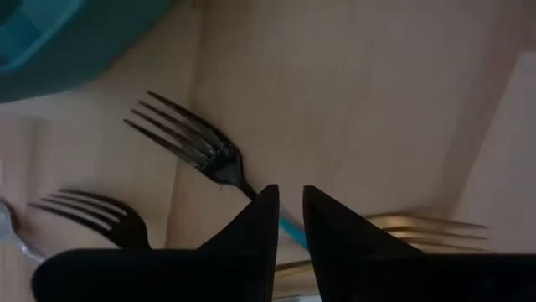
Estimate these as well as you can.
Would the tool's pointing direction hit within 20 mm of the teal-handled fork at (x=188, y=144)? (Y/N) N.
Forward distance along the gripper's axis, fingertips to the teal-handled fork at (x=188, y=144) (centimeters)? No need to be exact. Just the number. 3
